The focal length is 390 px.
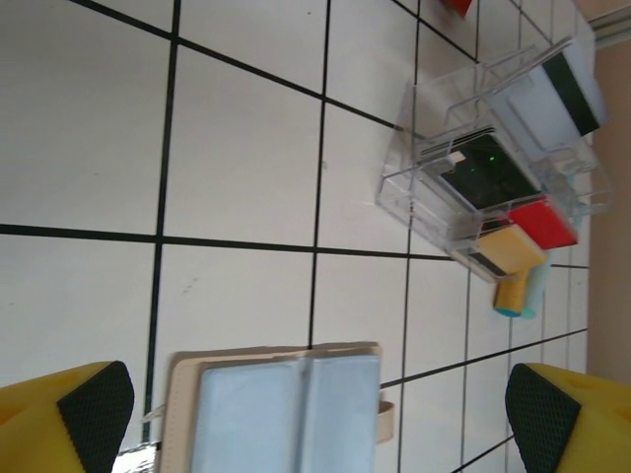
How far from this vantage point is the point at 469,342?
1.250ft

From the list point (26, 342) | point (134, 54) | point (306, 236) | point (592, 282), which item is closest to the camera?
point (26, 342)

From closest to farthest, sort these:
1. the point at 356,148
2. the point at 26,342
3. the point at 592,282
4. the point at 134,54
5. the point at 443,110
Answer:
1. the point at 26,342
2. the point at 134,54
3. the point at 356,148
4. the point at 443,110
5. the point at 592,282

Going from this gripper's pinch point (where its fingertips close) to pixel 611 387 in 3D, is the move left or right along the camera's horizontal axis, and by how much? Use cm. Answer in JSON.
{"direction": "right", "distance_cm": 5.6}

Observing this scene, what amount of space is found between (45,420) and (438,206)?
0.302 metres

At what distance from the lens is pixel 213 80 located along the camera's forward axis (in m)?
0.205

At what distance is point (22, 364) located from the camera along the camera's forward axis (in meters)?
0.153

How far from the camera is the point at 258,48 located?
223mm

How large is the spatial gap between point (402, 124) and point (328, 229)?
4.58 inches

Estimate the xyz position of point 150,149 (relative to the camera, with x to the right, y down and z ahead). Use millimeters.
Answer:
(-78, -43, 185)

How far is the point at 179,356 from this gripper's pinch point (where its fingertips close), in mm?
124

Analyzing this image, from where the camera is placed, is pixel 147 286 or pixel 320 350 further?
pixel 320 350

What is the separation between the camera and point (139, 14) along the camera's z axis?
0.181 metres

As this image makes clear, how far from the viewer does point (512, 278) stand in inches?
15.54

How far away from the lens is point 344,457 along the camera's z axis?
0.252m

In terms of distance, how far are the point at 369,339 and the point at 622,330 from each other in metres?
0.583

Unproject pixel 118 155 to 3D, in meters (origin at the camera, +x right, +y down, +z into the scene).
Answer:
(-0.088, -0.038, 0.176)

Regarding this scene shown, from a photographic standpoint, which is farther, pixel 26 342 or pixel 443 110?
pixel 443 110

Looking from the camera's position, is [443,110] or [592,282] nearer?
[443,110]

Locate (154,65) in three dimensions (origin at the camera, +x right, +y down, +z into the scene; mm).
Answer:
(-76, -83, 186)

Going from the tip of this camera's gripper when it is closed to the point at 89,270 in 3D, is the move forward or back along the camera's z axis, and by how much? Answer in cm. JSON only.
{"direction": "forward", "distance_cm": 7.4}

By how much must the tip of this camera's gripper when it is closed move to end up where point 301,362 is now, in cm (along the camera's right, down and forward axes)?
(-0.9, 4.1, 14.3)

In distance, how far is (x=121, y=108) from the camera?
176 millimetres

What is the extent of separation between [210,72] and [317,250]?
12.1 centimetres

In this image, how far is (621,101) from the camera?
66.7 centimetres

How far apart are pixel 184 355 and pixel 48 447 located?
0.132 meters

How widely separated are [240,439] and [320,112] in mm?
200
